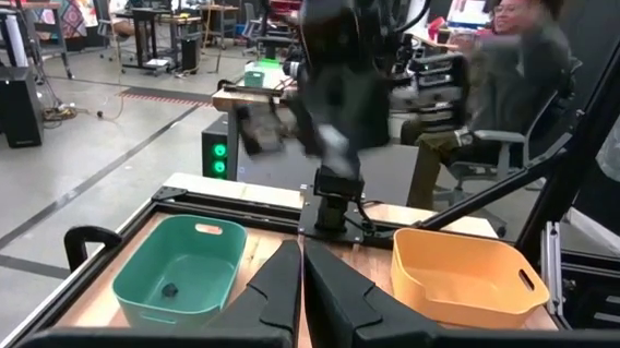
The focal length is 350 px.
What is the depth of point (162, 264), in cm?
58.0
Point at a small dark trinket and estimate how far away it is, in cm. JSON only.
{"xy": [171, 288], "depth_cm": 54.9}
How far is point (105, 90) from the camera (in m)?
4.996
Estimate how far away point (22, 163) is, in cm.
291.0
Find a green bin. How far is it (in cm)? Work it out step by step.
Location: (181, 266)
Edge pixels: (121, 270), (237, 270)
Apparent span = 237 - 121 = 116 px
True span ≈ 18.5 cm
Distance from the camera = focal length * true span / apparent span = 350 * 18.5 / 116 = 55.8 cm
